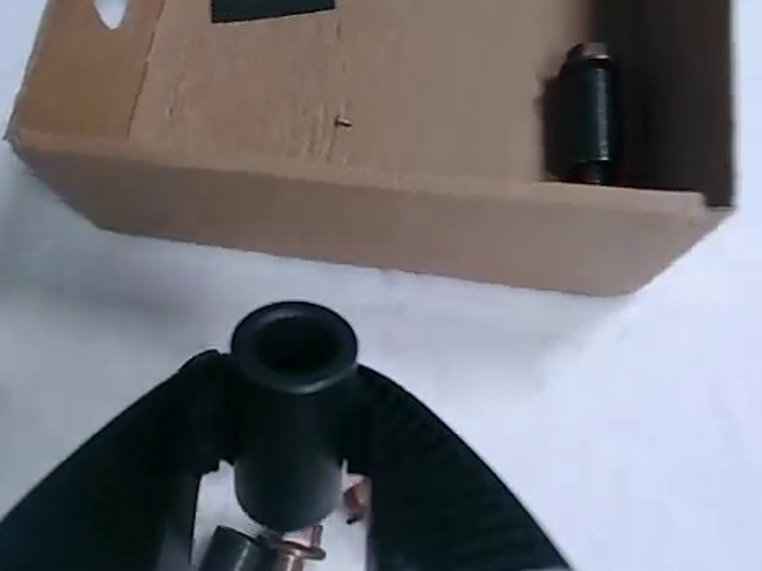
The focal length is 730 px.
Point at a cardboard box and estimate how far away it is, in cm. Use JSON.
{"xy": [178, 126], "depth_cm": 28.0}
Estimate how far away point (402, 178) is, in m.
0.195
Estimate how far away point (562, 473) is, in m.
0.220
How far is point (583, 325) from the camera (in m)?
0.236
